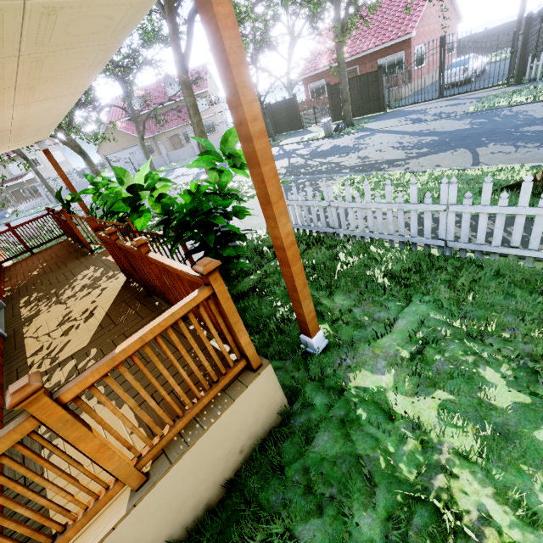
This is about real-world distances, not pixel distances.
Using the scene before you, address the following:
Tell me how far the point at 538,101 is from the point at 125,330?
1552cm

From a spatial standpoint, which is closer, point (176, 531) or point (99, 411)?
point (176, 531)

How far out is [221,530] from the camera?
2141mm

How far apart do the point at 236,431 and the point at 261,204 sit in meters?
1.94

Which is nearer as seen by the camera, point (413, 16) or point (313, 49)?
point (413, 16)

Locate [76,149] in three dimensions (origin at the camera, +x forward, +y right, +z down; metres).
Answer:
(17.78, -12.75, -7.97)

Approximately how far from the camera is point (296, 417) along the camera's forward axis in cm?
269

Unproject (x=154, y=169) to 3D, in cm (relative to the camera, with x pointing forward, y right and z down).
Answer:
(2975, -1278, -1120)

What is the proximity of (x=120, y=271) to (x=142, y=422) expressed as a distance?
3692mm

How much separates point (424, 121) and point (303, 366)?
578 inches

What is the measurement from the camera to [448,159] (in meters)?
8.01

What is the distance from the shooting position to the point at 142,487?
1.81m

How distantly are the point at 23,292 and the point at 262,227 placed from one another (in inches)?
219

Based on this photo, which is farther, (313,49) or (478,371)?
(313,49)

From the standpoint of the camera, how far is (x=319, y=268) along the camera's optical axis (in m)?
4.82

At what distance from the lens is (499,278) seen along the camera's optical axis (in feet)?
11.6

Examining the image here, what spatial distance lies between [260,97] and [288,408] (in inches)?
873

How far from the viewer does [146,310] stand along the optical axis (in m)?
3.70

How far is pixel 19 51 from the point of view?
2338mm

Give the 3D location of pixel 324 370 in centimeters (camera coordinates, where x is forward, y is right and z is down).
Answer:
(294, 57, 107)

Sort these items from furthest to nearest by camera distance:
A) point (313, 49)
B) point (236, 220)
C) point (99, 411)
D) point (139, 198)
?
point (313, 49) > point (236, 220) > point (139, 198) > point (99, 411)

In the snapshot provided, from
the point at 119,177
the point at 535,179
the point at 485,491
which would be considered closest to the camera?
the point at 485,491

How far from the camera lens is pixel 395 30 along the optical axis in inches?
766
